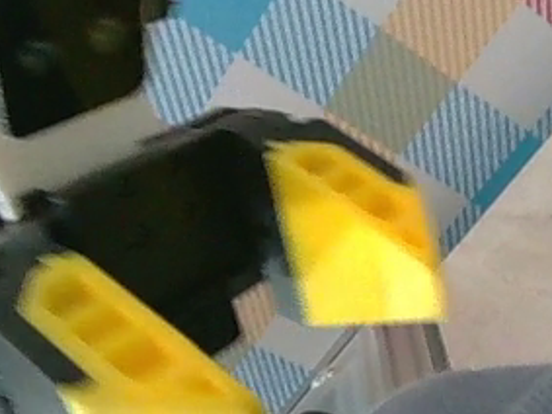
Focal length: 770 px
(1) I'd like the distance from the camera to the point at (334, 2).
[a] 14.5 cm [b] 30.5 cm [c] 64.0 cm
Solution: c
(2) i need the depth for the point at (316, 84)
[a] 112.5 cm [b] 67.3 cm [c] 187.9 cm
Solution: b
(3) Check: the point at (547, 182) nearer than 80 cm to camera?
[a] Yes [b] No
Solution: a
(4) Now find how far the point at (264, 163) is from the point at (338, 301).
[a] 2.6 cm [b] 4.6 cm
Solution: b
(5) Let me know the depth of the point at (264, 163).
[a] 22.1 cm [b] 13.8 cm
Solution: a
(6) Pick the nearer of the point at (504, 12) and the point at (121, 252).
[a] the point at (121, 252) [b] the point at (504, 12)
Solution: a
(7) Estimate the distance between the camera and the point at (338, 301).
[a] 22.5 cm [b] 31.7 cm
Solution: a
